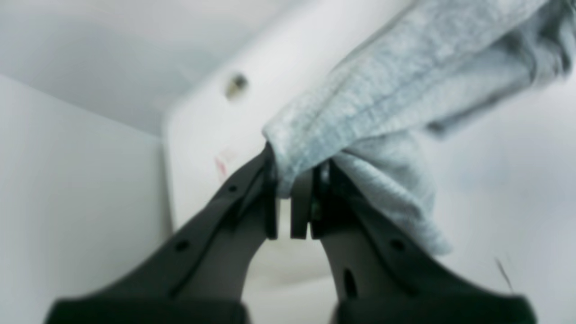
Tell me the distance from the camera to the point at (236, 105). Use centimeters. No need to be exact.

~47 cm

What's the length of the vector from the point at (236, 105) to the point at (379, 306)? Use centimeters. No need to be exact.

~47 cm

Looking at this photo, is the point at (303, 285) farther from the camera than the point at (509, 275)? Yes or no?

Yes

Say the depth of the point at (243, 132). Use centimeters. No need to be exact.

~44 cm

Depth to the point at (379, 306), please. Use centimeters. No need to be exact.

~4 cm

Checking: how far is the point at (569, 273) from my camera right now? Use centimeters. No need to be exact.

~20 cm

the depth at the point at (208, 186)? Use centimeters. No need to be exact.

~46 cm

